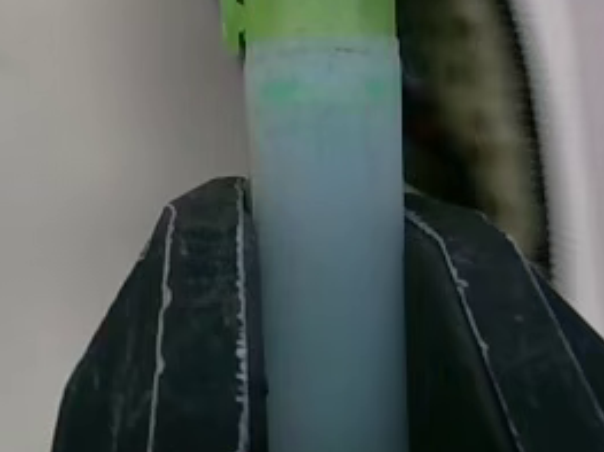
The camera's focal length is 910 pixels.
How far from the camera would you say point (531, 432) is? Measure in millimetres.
64 mm

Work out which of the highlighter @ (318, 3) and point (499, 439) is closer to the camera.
point (499, 439)

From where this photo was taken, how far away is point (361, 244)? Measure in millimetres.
85 mm

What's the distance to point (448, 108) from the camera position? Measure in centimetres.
16.2 cm

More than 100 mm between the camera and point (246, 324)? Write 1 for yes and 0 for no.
0

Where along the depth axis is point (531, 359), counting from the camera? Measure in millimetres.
69 mm

